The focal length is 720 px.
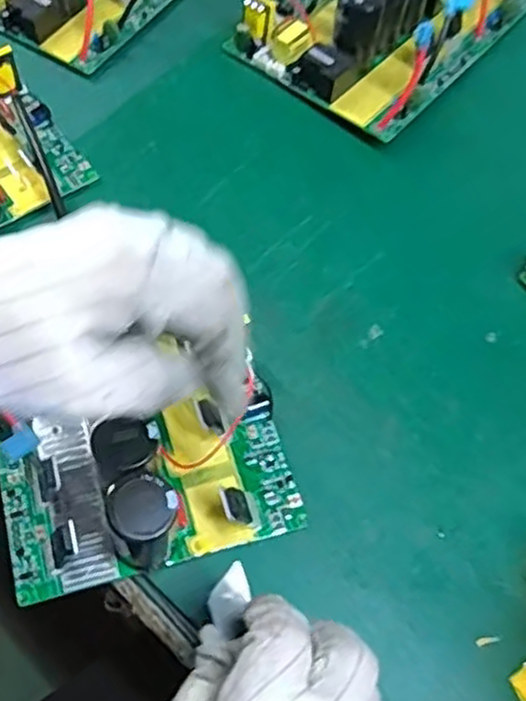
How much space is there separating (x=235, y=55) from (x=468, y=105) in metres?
0.163

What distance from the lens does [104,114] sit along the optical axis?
1.527 feet

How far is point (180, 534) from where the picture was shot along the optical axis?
33.5 centimetres

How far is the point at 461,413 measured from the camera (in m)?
0.385

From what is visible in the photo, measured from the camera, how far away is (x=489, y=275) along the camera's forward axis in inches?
16.89

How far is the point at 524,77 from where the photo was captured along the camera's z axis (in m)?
0.509

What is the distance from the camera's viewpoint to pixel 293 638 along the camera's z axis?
255mm

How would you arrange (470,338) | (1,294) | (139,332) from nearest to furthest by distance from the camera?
(1,294) < (139,332) < (470,338)

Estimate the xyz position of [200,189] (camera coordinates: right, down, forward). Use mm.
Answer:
(-39, -101, 442)

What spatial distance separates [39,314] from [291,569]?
184mm

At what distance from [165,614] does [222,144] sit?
0.946 ft

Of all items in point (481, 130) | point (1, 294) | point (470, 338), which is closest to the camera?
point (1, 294)

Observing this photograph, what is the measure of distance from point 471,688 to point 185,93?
15.11 inches

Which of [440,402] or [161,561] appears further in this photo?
[440,402]

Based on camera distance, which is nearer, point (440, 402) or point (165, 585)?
point (165, 585)

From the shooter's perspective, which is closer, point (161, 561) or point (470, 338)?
point (161, 561)

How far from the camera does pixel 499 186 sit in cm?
46.3

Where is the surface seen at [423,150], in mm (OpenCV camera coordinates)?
(104, -130, 472)

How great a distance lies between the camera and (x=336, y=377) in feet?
1.278

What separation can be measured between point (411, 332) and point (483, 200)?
110mm

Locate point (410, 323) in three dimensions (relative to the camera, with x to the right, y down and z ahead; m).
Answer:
(0.082, -0.016, 0.410)

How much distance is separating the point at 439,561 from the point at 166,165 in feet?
0.912

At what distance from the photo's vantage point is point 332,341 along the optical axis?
0.400 metres
